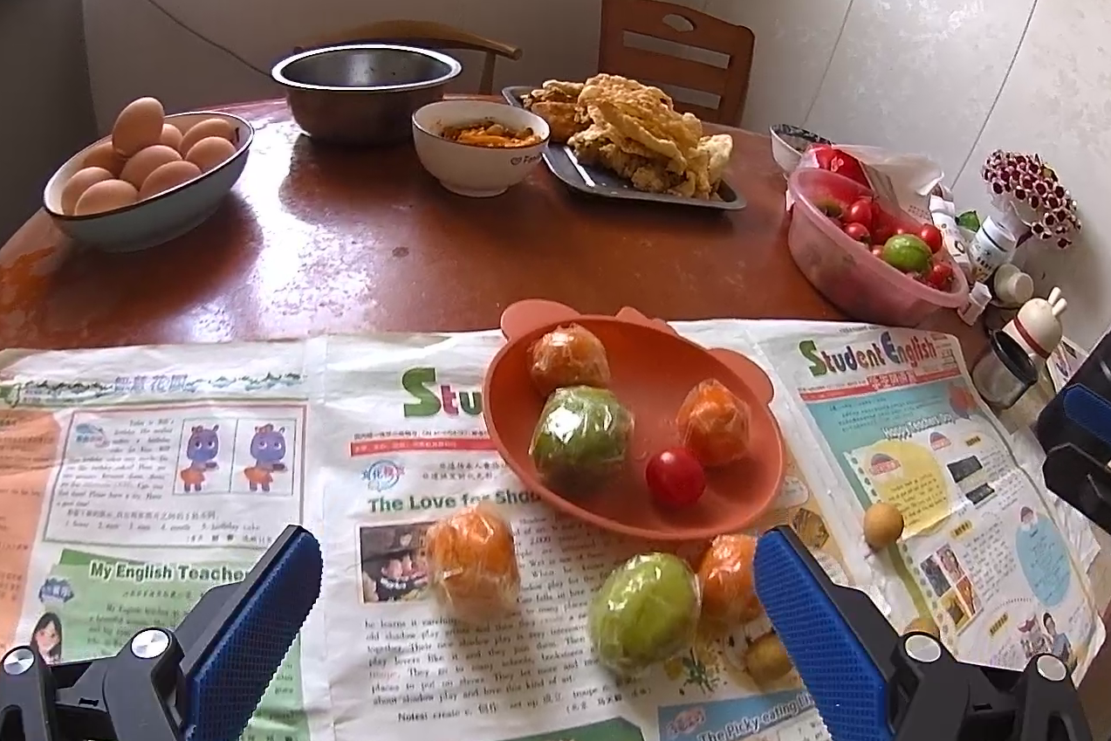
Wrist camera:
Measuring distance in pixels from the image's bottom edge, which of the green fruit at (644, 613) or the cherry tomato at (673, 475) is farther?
The cherry tomato.
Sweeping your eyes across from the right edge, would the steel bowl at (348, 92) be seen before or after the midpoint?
After.
